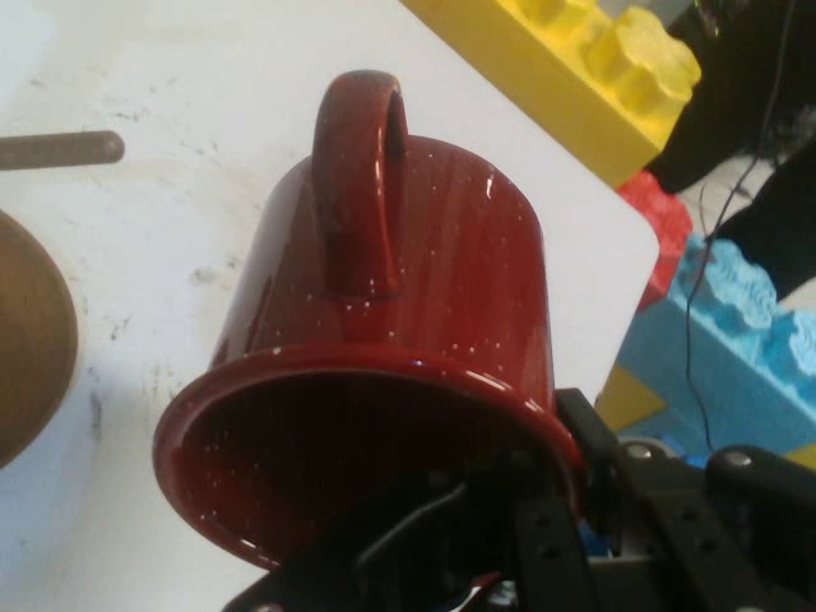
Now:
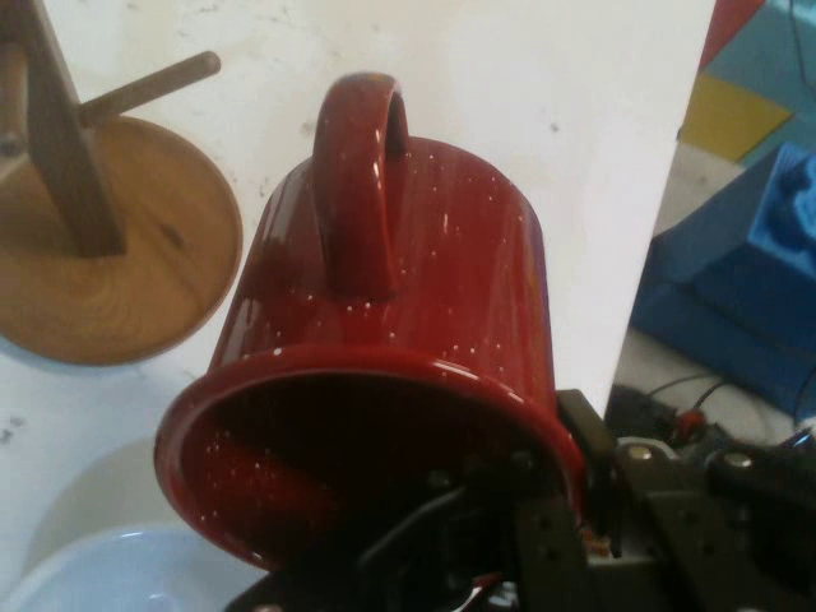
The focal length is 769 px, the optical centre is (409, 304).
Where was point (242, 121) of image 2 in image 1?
[122, 246]
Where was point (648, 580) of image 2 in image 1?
on the gripper
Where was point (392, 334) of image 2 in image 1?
moved
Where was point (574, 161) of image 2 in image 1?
hidden
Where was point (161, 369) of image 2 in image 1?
out of view
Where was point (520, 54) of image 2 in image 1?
hidden
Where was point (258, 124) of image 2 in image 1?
[140, 254]
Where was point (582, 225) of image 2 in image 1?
hidden
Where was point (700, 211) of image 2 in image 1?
hidden
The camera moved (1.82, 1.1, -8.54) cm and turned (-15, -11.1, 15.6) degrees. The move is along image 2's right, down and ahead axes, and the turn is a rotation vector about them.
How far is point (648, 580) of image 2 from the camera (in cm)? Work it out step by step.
Match in image 1: it moves with the camera, so can't triangulate
Depth: about 10.7 cm
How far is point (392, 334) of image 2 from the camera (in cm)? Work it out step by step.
Match in image 1: it moved, so can't triangulate
Depth: about 13.4 cm
